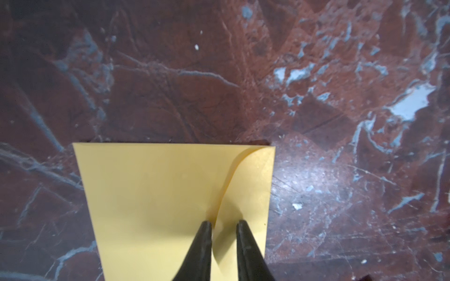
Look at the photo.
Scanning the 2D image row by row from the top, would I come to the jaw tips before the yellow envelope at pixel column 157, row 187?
No.
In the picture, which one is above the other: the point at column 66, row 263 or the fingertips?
In the picture, the fingertips are above the point at column 66, row 263.
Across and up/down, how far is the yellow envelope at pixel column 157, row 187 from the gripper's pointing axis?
You'd move 3.9cm to the left and 2.3cm up.
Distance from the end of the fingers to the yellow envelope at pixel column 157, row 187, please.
Distance from the fingertips to the yellow envelope: 4.6cm.
